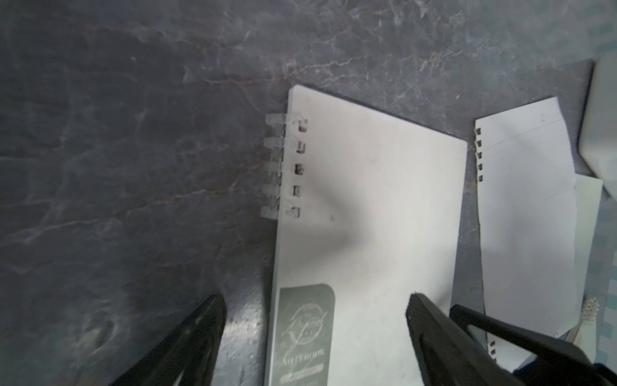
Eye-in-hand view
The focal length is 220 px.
Is the labelled notebook @ (365,185) to the gripper's left or to its right? -> right
Forward distance along the tool axis, fingertips to the labelled notebook @ (365,185)? In centimeters, please. Leave out the unit. -> 5.5
